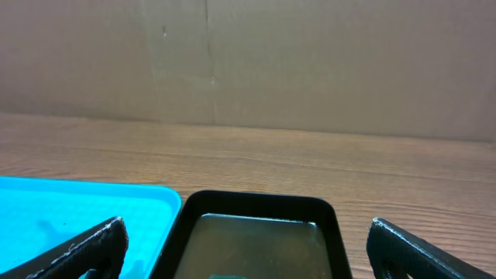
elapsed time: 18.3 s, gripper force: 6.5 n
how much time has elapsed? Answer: 18.3 s
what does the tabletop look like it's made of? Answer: wood, or something wood-look
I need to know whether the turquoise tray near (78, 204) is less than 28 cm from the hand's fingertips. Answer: no
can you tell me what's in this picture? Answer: a wood-look table against a plain greyish-beige upright surface, with a bright blue tray on the left, a black tray in the middle and dark gripper fingers at the bottom corners.
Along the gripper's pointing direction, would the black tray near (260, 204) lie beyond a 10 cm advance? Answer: yes
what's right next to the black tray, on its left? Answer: a bright blue tray is next to it on the left.
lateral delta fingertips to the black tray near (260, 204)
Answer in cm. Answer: right: 1.8 cm
